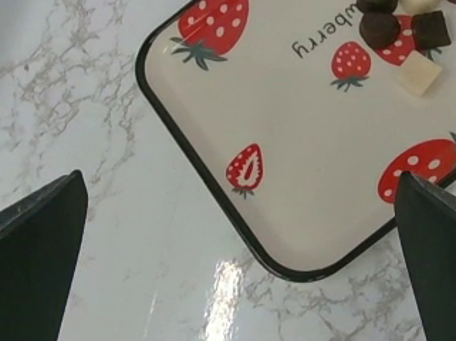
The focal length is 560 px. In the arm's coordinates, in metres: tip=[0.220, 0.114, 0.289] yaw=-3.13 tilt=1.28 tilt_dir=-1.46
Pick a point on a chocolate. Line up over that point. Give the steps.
Chocolate: pixel (378, 29)
Where the gripper would land: (357, 286)
Gap right in the picture ≈ 0.034 m
Gap up in the picture ≈ 0.196 m
Picture right, in the arm's axes = (cos(yaw), sin(yaw)) = (cos(-3.13), sin(-3.13)) = (-1.000, -0.012)
Picture up, in the arm's axes = (-sin(yaw), cos(yaw)) = (0.012, -1.000)
Move = gap right × picture right + gap up × picture up = 0.034 × (-1.000, -0.012) + 0.196 × (0.012, -1.000) = (-0.032, -0.196) m
Goal = tip + move = (0.220, 0.114) + (-0.032, -0.196) = (0.188, -0.082) m
Length of the move = √((-0.032)² + (-0.196)²) = 0.199 m
Lined up to begin with (within 0.02 m)? 0.199 ≥ 0.02, so no
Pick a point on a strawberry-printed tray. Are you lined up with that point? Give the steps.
Strawberry-printed tray: pixel (296, 121)
Where the gripper would land: (357, 286)
Gap right in the picture ≈ -0.039 m
Gap up in the picture ≈ 0.129 m
Picture right, in the arm's axes = (cos(yaw), sin(yaw)) = (cos(-3.13), sin(-3.13)) = (-1.000, -0.012)
Picture up, in the arm's axes = (-sin(yaw), cos(yaw)) = (0.012, -1.000)
Move = gap right × picture right + gap up × picture up = -0.039 × (-1.000, -0.012) + 0.129 × (0.012, -1.000) = (0.041, -0.129) m
Goal = tip + move = (0.220, 0.114) + (0.041, -0.129) = (0.261, -0.015) m
Length of the move = √(0.041² + (-0.129)²) = 0.135 m
Lined up (within 0.02 m)? 0.135 ≥ 0.02, so no
